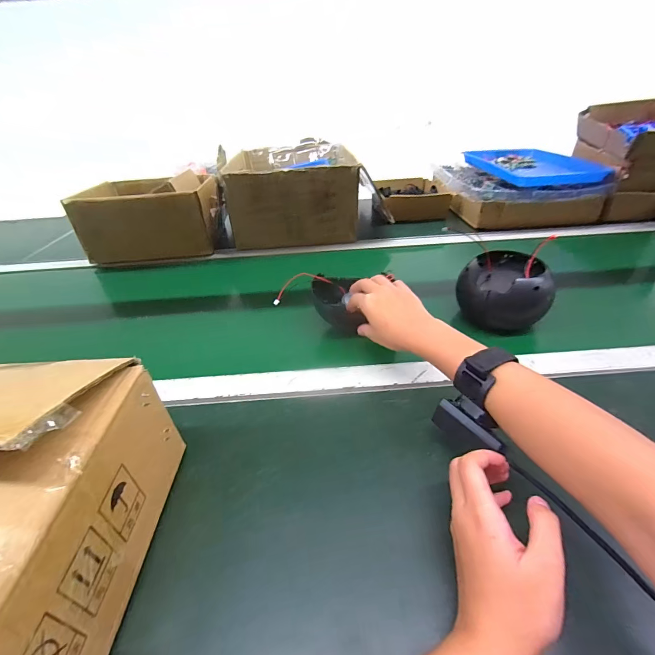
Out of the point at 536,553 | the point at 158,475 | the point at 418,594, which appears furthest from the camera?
the point at 158,475

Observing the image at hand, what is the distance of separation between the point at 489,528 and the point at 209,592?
0.22 meters

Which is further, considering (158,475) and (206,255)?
(206,255)

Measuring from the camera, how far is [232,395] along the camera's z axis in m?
0.43

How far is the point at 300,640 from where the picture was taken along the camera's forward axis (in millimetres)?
243

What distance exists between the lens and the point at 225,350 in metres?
0.89

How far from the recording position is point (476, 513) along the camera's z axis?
0.24 metres

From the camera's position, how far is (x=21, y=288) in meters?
0.84

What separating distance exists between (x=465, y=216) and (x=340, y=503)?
79.3cm

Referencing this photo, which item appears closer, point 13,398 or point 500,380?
point 13,398

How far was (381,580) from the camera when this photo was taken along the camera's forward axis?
10.66 inches

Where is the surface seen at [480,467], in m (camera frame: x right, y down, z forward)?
(0.118, 0.108, 0.259)

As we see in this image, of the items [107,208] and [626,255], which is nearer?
[107,208]

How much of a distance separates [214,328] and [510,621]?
2.659ft

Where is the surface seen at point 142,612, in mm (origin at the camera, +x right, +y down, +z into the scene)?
(-140, 215, 254)

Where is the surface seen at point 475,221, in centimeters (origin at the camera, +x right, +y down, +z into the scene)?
(36.4, -26.2, 82.6)

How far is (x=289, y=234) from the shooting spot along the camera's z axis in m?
0.78

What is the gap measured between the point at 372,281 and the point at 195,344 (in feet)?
1.95

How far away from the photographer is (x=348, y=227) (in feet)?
2.62

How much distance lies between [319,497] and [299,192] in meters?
0.62

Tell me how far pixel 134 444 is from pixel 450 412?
0.28 meters

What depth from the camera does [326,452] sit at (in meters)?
0.36

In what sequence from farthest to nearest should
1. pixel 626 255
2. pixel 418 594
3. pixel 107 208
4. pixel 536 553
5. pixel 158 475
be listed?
pixel 626 255, pixel 107 208, pixel 158 475, pixel 418 594, pixel 536 553
